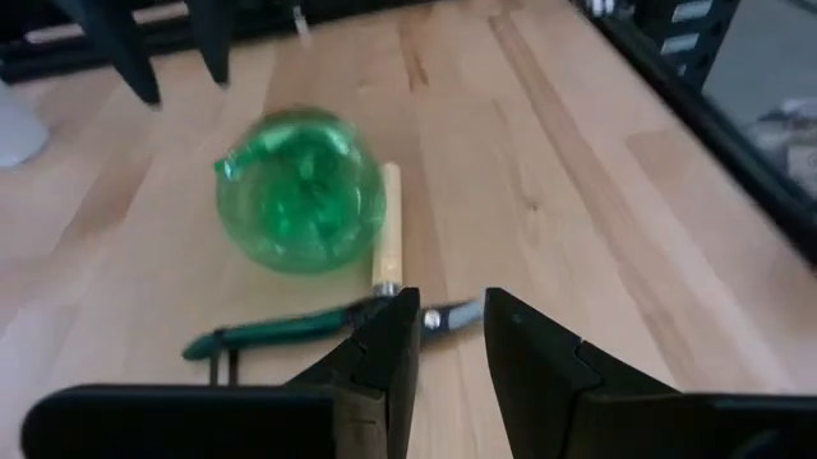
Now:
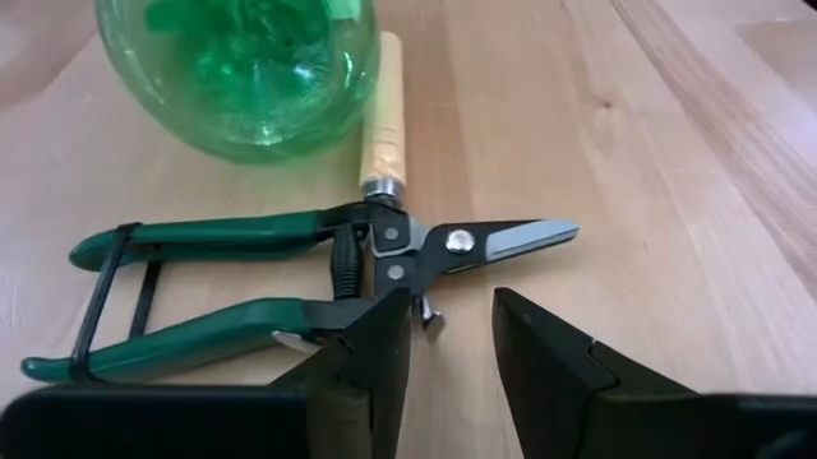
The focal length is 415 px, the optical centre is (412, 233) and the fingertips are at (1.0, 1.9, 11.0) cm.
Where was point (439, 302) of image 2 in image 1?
[427, 362]
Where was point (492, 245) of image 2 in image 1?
[451, 319]
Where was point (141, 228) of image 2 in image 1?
[228, 332]
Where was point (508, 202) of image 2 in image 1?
[470, 288]
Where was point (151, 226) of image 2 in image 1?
[234, 329]
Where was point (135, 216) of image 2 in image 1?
[219, 320]
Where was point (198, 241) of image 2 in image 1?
[267, 338]
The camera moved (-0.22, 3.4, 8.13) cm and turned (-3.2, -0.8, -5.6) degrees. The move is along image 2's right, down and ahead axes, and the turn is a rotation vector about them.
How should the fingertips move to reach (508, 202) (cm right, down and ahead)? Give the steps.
Match in image 1: (470, 288)
Lens distortion: small
Without the rotation = (470, 288) rotated by (3.2, 0.8, 5.6) degrees = (471, 270)
Parallax in y = 270 - 202 = 68 px
Pixels from centre = 270 - 233 = 37 px
Depth = (focal length * move down - pixels from centre * move ahead) / parallax = (415 * 3.4 - 37 * 8.13) / 68 = (1411 - 300.81) / 68 = 1110.19 / 68 = 16.3 cm
Right of the camera = (x - centre x) * depth / focal length = (508 - 412) * 16.3 / 415 = 3.8 cm
Down from the camera = (y - centre y) * depth / focal length = (202 - 233) * 16.3 / 415 = -1.2 cm
From the fingertips = (right, down, depth) - fingertips = (3.8, -1.2, 16.3) - (1.0, 1.9, 11.0) = (2.8, -3.1, 5.3) cm
Would closing now pinch that exact spot? no
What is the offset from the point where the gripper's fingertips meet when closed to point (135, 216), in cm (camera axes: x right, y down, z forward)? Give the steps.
Match in image 1: (219, 320)
Lens distortion: small
Without the rotation = (219, 320) rotated by (3.2, 0.8, 5.6) degrees = (221, 277)
Parallax in x = 221 - 135 = 86 px
Pixels from centre = 221 - 412 = -191 px
Depth = (focal length * move right - pixels from centre * move ahead) / parallax = (415 * (-0.22) - (-191) * 8.13) / 86 = (-91.3 - (-1552.83)) / 86 = 1461.53 / 86 = 17.0 cm
Right of the camera: about -11.5 cm
Down from the camera: about -0.7 cm
From the fingertips = (right, down, depth) - fingertips = (-11.5, -0.7, 17.0) - (1.0, 1.9, 11.0) = (-12.5, -2.6, 6.0) cm
Would closing now pinch that exact spot? no
